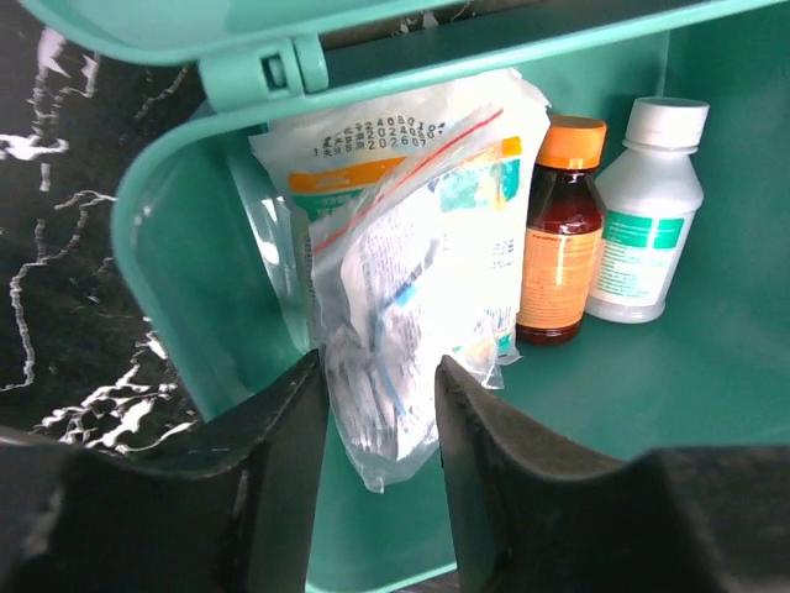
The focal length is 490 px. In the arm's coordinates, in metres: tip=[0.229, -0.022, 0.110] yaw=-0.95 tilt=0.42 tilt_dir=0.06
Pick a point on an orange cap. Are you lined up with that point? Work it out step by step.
Orange cap: pixel (572, 143)
Spot straight below the gripper: (380, 361)
Error right in the image ≈ 0.092 m
Error up in the image ≈ 0.048 m
Image right, in the arm's axes = (cos(yaw), sin(yaw)) = (cos(-0.95), sin(-0.95)) = (0.582, -0.813)
Image up, in the arm's axes = (-sin(yaw), cos(yaw)) = (0.813, 0.582)
Move = error right × image right + error up × image up = 0.092 × (0.582, -0.813) + 0.048 × (0.813, 0.582) = (0.093, -0.047) m
New position = tip + move = (0.229, -0.022) + (0.093, -0.047) = (0.322, -0.069) m
Distance to move = √(0.093² + (-0.047)²) = 0.104 m
Lined up (within 0.02 m)? 0.104 ≥ 0.02, so no
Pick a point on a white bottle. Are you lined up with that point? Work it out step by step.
White bottle: pixel (644, 210)
Spot straight below the gripper: (380, 361)
Error right in the image ≈ 0.130 m
Error up in the image ≈ 0.020 m
Image right, in the arm's axes = (cos(yaw), sin(yaw)) = (cos(-0.95), sin(-0.95)) = (0.582, -0.813)
Image up, in the arm's axes = (-sin(yaw), cos(yaw)) = (0.813, 0.582)
Move = error right × image right + error up × image up = 0.130 × (0.582, -0.813) + 0.020 × (0.813, 0.582) = (0.092, -0.094) m
New position = tip + move = (0.229, -0.022) + (0.092, -0.094) = (0.321, -0.116) m
Distance to move = √(0.092² + (-0.094)²) = 0.132 m
Lined up (within 0.02 m)? 0.132 ≥ 0.02, so no
